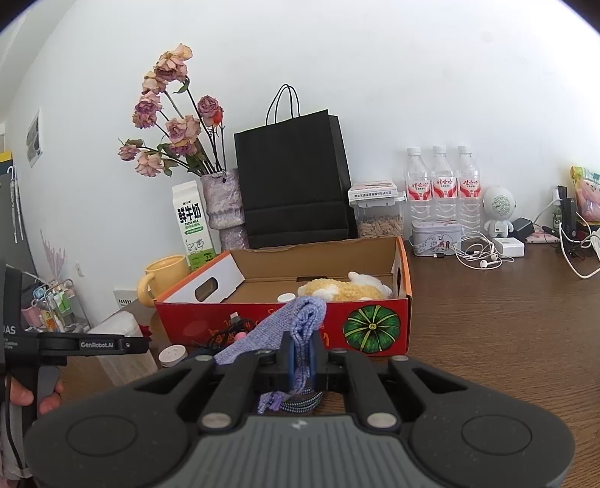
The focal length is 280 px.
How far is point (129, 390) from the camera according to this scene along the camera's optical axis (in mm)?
57

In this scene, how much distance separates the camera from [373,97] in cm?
60.6

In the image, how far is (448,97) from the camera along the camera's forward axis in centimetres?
54.1

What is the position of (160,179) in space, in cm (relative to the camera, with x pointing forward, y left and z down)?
(89.8, 49.2, -23.8)

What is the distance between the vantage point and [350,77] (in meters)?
0.608

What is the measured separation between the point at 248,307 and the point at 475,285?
34.5 centimetres

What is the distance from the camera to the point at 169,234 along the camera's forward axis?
95.2 centimetres

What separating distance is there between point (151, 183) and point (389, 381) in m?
1.052

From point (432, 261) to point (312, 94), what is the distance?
495 mm

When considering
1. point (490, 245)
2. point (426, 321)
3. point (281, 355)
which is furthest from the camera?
point (490, 245)

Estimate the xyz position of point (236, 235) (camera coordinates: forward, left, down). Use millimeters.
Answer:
(730, 167, -23)

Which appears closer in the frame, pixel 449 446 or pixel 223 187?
pixel 449 446

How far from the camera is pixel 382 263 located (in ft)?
1.555

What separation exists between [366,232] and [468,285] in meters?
0.255

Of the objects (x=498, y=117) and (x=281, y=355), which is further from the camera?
(x=498, y=117)

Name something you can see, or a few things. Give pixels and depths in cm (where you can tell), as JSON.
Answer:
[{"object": "cloth", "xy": [300, 339]}, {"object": "box", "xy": [376, 328], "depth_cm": 26.5}]

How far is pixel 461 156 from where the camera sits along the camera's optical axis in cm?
55.3

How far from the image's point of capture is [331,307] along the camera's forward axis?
27.1 cm
